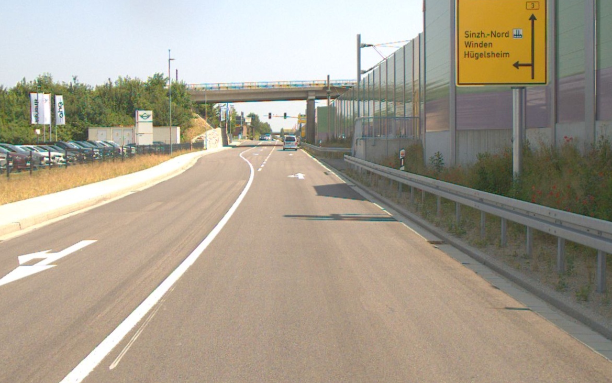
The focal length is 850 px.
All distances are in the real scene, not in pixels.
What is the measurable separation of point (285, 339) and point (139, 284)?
10.5ft

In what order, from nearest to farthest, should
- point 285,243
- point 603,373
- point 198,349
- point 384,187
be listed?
point 603,373
point 198,349
point 285,243
point 384,187

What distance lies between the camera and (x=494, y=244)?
13.3 m

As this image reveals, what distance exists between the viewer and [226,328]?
7.51 m

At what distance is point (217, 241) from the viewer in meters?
13.9

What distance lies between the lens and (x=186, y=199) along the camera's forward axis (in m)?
24.2

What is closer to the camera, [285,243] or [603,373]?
[603,373]

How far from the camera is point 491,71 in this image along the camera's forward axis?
17.4 metres

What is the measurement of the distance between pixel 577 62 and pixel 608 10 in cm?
198

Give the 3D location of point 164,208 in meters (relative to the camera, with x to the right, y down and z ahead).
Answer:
(-3.56, 0.40, 21.29)

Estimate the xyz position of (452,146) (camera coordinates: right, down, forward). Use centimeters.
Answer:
(440, -129, 2543)

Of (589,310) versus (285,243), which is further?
(285,243)

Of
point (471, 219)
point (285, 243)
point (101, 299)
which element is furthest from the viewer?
point (471, 219)

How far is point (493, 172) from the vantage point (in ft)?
64.9

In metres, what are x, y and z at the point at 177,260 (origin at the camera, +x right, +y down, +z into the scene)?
(-1.76, 0.90, 11.63)

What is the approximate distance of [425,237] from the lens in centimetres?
1505

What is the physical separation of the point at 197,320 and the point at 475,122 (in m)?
18.0

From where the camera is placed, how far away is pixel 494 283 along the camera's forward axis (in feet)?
33.3

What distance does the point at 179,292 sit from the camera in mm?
9136

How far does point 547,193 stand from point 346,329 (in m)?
8.07

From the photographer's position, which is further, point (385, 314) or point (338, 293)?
point (338, 293)

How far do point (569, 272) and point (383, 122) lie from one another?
2971 cm

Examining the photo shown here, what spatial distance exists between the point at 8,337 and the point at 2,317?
0.95m
